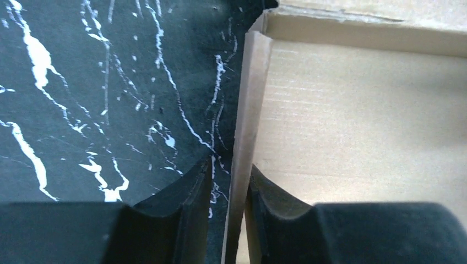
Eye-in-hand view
Q1. How far must the jaws travel forward to reach the level of the box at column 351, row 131? I need it in mm. Use a full sentence.
A1. Along the tool axis, the box sits beyond the tool tip by 12 mm.

Q2. so is the box left of the tool tip or what
A2. No

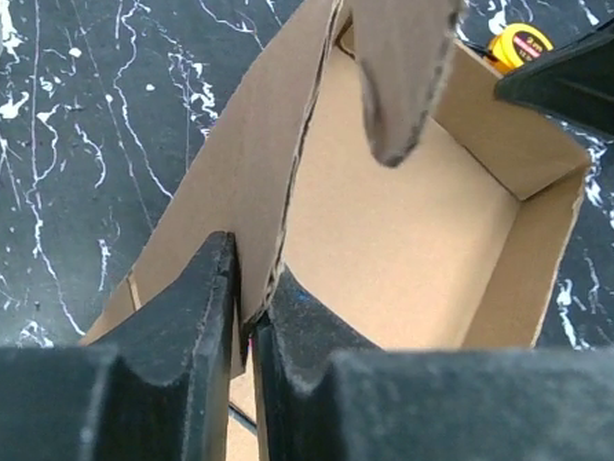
Q3. How far must the jaws travel forward to reach the level of the box at column 383, row 180? I need it in mm. Use a full sentence.
A3. Along the tool axis, the box at column 383, row 180 sits beyond the tool tip by 167 mm.

Q4. so is the box at column 383, row 180 left of the tool tip or what
A4. No

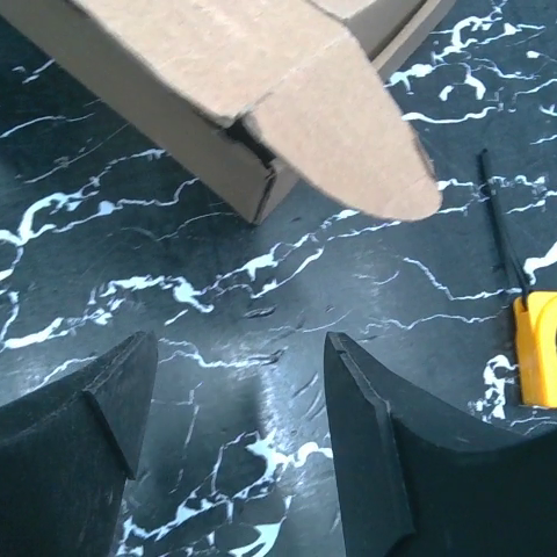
Q5. How far must the jaws travel forward to reach the level of the plain brown cardboard box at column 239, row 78? I need it in mm. Use a full sentence.
A5. Along the tool axis, the plain brown cardboard box sits beyond the tool tip by 24 mm.

